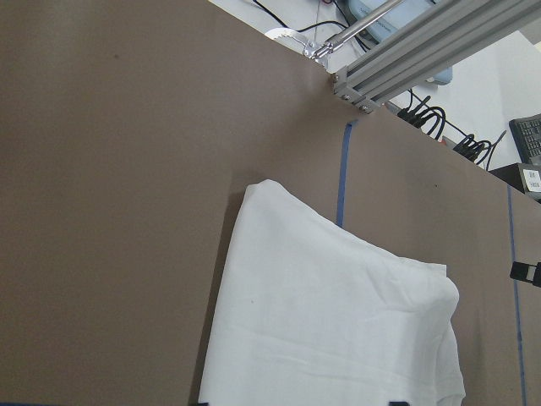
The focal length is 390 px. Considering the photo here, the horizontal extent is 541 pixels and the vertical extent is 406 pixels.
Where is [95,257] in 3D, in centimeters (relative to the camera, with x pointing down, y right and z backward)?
(4.0, -13.5, -30.2)

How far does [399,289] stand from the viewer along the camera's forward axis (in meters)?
0.46

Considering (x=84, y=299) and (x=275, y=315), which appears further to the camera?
(x=275, y=315)

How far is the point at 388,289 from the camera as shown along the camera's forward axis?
0.46 m

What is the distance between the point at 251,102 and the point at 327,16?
0.38 metres

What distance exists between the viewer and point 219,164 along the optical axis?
384 millimetres

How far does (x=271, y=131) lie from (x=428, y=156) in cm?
28.7

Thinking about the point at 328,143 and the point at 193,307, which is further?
the point at 328,143

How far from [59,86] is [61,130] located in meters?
0.04

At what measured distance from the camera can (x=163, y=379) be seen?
1.016 ft

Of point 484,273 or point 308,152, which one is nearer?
point 308,152

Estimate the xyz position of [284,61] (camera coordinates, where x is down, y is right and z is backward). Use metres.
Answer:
(-0.171, 0.016, -0.467)

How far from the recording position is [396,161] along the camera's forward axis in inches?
21.52

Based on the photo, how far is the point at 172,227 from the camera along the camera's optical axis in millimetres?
343

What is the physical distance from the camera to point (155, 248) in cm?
33.0

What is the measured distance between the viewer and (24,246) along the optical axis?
278 millimetres

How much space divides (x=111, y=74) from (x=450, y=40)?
325mm

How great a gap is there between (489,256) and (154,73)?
565 mm

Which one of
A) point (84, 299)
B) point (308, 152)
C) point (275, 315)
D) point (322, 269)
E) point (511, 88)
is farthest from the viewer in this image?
point (511, 88)

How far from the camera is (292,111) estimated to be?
17.97 inches

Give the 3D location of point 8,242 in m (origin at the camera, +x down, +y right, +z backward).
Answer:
(0.026, -0.183, -0.273)

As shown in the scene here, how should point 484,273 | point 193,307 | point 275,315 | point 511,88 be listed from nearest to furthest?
point 193,307
point 275,315
point 484,273
point 511,88

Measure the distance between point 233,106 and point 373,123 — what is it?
21.9 cm
